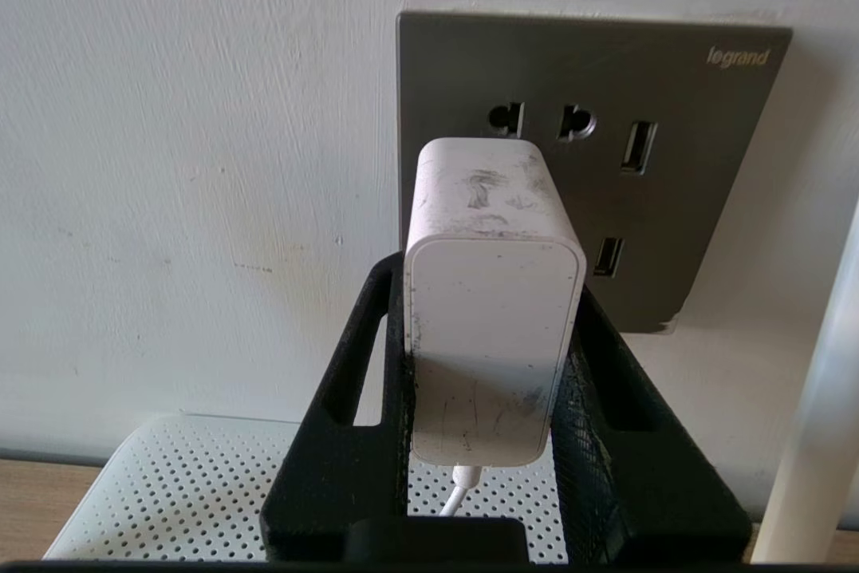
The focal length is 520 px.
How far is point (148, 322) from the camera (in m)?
0.202
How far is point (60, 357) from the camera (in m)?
0.217
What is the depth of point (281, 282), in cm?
18.6
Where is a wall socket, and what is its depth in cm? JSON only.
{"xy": [635, 96], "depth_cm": 12.9}
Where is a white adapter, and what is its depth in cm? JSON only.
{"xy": [496, 264], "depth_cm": 8.7}
